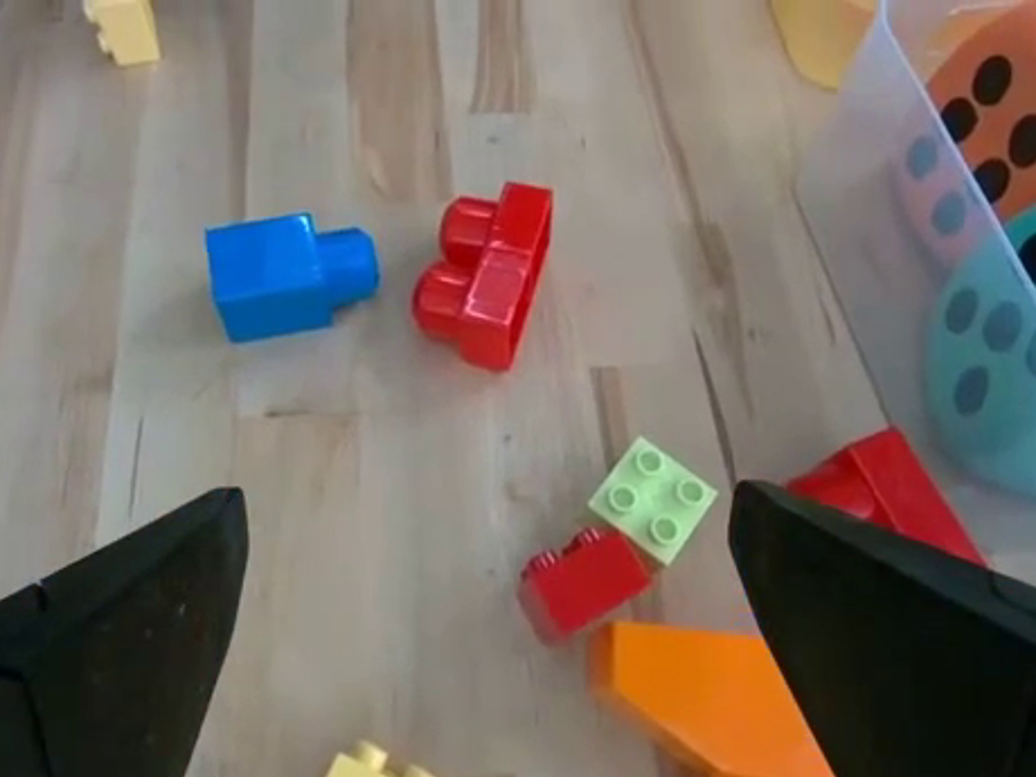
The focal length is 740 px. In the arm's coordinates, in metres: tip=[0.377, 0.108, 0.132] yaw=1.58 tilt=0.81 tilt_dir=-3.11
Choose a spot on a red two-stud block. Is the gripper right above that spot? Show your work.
Red two-stud block: pixel (870, 483)
Where the gripper would land: (484, 646)
Error right in the picture ≈ 0.123 m
Error up in the picture ≈ 0.046 m
Picture right, in the arm's axes = (cos(yaw), sin(yaw)) = (cos(1.58), sin(1.58)) = (-0.009, 1.000)
Picture up, in the arm's axes = (-sin(yaw), cos(yaw)) = (-1.000, -0.009)
Move = error right × picture right + error up × picture up = 0.123 × (-0.009, 1.000) + 0.046 × (-1.000, -0.009) = (-0.047, 0.123) m
Target = tip + move = (0.377, 0.108) + (-0.047, 0.123) = (0.330, 0.231) m
Distance to move = √((-0.047)² + 0.123²) = 0.132 m
Lined up (within 0.02 m)? 0.132 ≥ 0.02, so no
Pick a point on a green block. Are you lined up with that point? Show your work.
Green block: pixel (654, 498)
Where the gripper would land: (484, 646)
Error right in the picture ≈ 0.055 m
Error up in the picture ≈ 0.043 m
Picture right, in the arm's axes = (cos(yaw), sin(yaw)) = (cos(1.58), sin(1.58)) = (-0.009, 1.000)
Picture up, in the arm's axes = (-sin(yaw), cos(yaw)) = (-1.000, -0.009)
Move = error right × picture right + error up × picture up = 0.055 × (-0.009, 1.000) + 0.043 × (-1.000, -0.009) = (-0.043, 0.055) m
Target = tip + move = (0.377, 0.108) + (-0.043, 0.055) = (0.334, 0.163) m
Distance to move = √((-0.043)² + 0.055²) = 0.070 m
Lined up (within 0.02 m)? 0.070 ≥ 0.02, so no
